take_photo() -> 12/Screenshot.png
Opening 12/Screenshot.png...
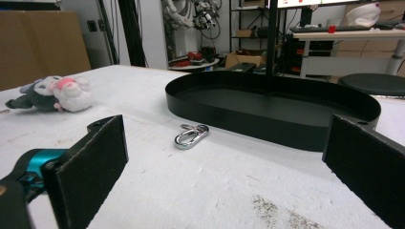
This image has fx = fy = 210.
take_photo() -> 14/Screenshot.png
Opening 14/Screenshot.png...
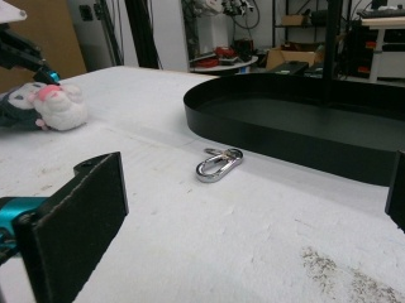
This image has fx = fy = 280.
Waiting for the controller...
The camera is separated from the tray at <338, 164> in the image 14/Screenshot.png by 20.4cm.
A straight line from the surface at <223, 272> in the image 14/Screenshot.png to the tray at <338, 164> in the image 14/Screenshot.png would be 12.2cm long.
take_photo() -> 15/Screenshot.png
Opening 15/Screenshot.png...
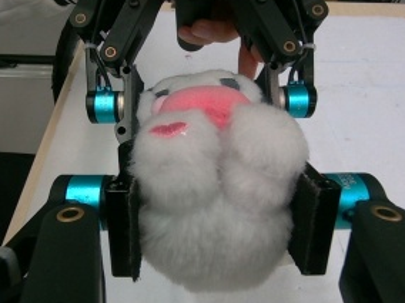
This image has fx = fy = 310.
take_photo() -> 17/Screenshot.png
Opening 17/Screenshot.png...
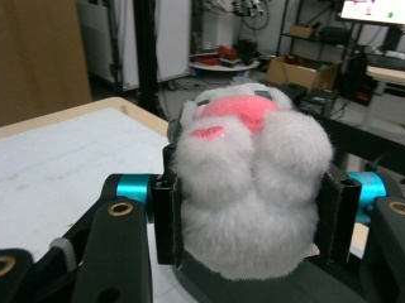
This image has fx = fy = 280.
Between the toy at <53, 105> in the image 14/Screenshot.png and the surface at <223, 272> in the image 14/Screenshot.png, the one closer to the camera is the surface at <223, 272> in the image 14/Screenshot.png.
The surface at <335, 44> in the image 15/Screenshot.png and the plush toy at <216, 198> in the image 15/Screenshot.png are 46.3cm apart.
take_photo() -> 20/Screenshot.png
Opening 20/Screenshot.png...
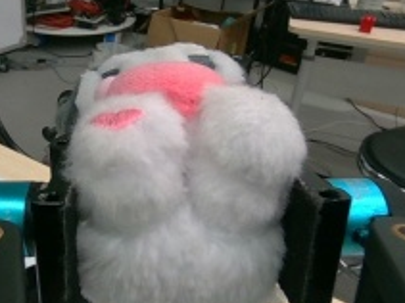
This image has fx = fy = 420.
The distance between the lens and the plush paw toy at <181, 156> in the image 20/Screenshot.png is 8.4cm.
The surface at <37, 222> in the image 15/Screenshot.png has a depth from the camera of 7.2cm.
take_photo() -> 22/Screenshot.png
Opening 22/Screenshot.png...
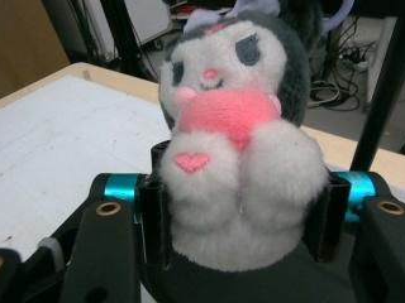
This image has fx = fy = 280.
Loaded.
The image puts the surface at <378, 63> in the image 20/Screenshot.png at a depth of 193.3cm.
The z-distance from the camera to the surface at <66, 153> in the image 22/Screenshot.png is 35.9cm.
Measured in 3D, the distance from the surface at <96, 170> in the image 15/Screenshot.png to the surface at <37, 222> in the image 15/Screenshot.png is 22.6cm.
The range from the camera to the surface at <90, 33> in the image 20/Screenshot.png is 272.7cm.
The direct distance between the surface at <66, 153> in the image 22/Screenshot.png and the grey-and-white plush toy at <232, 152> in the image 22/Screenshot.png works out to 33.5cm.
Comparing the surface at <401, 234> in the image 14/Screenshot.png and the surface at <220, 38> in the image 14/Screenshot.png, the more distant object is the surface at <220, 38> in the image 14/Screenshot.png.
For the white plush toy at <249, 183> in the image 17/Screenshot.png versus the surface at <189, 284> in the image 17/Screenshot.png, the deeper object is the surface at <189, 284> in the image 17/Screenshot.png.
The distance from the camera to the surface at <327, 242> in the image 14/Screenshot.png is 15.5cm.
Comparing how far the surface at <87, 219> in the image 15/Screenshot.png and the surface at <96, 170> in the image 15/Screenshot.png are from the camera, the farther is the surface at <96, 170> in the image 15/Screenshot.png.
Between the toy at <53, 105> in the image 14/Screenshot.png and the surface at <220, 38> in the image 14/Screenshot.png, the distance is 306.6cm.
